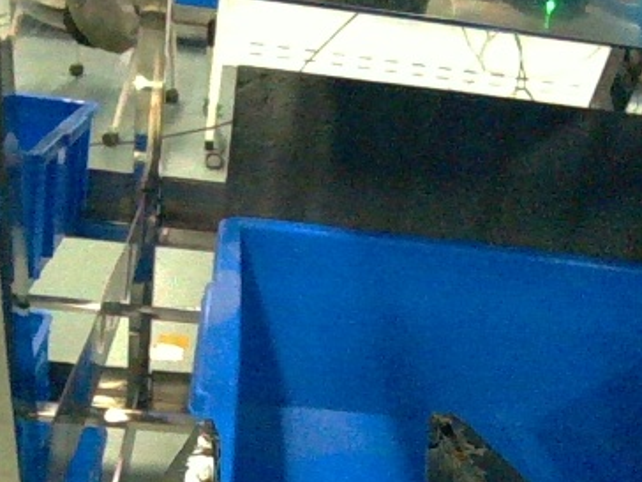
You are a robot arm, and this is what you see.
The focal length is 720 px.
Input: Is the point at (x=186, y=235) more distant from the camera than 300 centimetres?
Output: No.
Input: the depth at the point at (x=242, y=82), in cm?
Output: 52.9
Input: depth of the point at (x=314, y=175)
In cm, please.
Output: 55.6
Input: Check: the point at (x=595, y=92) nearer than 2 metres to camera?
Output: Yes.
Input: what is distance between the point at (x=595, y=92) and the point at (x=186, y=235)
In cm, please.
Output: 61.9
